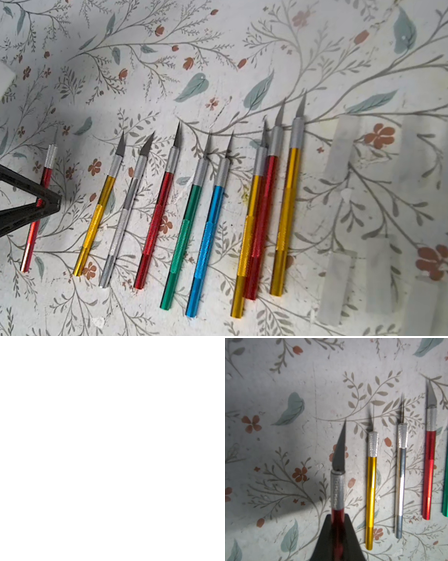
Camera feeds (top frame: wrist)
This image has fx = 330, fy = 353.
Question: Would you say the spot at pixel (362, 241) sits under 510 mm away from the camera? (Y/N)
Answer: Y

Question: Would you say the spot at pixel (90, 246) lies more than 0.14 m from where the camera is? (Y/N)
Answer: Y

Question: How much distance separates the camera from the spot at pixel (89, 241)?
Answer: 28.3 cm

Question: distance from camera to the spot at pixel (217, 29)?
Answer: 29.9 cm

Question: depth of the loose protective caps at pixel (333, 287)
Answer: 20.0 cm

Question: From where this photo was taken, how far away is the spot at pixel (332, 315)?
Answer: 19.5 cm

